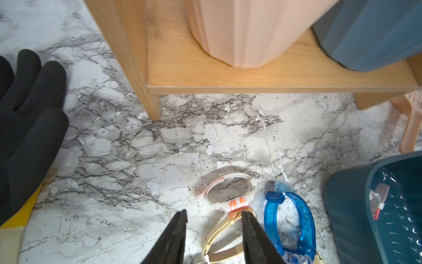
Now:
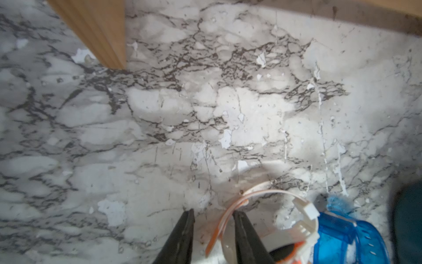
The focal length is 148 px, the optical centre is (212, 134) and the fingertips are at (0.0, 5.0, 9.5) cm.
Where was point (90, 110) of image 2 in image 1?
[144, 139]
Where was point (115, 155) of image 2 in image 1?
[154, 160]
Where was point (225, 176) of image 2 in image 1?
[210, 169]
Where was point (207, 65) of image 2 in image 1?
[198, 113]
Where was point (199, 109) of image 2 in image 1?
[194, 135]
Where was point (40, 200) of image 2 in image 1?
[123, 181]
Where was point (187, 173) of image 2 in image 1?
[189, 168]
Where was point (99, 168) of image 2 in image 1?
[147, 166]
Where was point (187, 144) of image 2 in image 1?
[189, 153]
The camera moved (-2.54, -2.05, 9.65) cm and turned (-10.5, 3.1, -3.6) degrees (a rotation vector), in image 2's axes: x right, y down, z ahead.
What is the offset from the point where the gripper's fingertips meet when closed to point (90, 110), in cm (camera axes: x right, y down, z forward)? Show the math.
Same point in image 1: (144, 139)
Lens distortion: small
Without the rotation = (144, 139) rotated by (10.5, -3.1, 3.6) degrees = (134, 107)
Shift in x = 134 - 90 = 44 px
Pixels from centre = 134 - 212 = -78 px
Depth = (focal length × move right - pixels from centre × move ahead) / shift = (148 × (-2.54) - (-78) × 9.65) / 44 = (-375.92 - (-752.7)) / 44 = 376.78 / 44 = 8.6 cm
Right of the camera = (x - centre x) × depth / focal length = (90 - 212) × 8.6 / 148 = -7.1 cm
Down from the camera = (y - centre y) × depth / focal length = (110 - 134) × 8.6 / 148 = -1.4 cm
From the fingertips = (right, down, depth) - fingertips = (-7.1, -1.4, 8.6) - (0.0, 5.0, 9.5) = (-7.1, -6.4, -0.9) cm
Between the fingers? no
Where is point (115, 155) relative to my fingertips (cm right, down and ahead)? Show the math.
Same point in image 1: (154, 160)
Lens distortion: small
Without the rotation = (154, 160) rotated by (10.5, -3.1, 3.6) degrees = (145, 129)
Shift in x = 145 - 115 = 30 px
Pixels from centre = 145 - 212 = -67 px
Depth = (focal length × move right - pixels from centre × move ahead) / shift = (148 × (-2.54) - (-67) × 9.65) / 30 = (-375.92 - (-646.55)) / 30 = 270.63 / 30 = 9.0 cm
Right of the camera = (x - centre x) × depth / focal length = (115 - 212) × 9.0 / 148 = -5.9 cm
Down from the camera = (y - centre y) × depth / focal length = (155 - 134) × 9.0 / 148 = 1.3 cm
From the fingertips = (right, down, depth) - fingertips = (-5.9, 1.3, 9.0) - (0.0, 5.0, 9.5) = (-5.9, -3.7, -0.5) cm
Between the fingers? no
